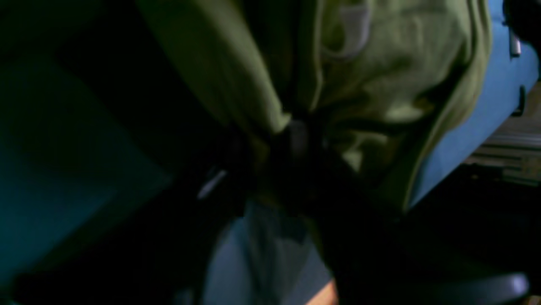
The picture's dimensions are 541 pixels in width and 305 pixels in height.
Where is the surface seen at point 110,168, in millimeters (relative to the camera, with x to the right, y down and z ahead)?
(-58, 5, 80)

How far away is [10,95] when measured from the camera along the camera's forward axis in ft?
0.210

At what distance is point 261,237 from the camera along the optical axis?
0.120 meters

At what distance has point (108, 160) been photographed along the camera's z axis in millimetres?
80

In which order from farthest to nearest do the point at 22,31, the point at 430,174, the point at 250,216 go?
the point at 430,174
the point at 250,216
the point at 22,31

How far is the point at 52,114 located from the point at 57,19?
28 mm

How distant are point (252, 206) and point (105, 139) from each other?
0.221 ft

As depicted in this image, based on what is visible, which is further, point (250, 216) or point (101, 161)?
point (250, 216)

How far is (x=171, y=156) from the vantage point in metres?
0.091

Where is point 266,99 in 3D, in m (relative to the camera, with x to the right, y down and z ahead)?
(-0.004, -0.022, 0.092)

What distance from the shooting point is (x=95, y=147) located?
7.7 centimetres

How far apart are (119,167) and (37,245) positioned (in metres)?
0.034

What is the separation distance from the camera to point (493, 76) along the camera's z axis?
27.8 centimetres

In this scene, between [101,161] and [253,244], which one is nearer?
[101,161]

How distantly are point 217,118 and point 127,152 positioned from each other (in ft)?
0.115

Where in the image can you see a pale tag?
[353,26]

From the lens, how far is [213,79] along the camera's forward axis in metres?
0.089

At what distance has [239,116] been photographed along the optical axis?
0.095 meters
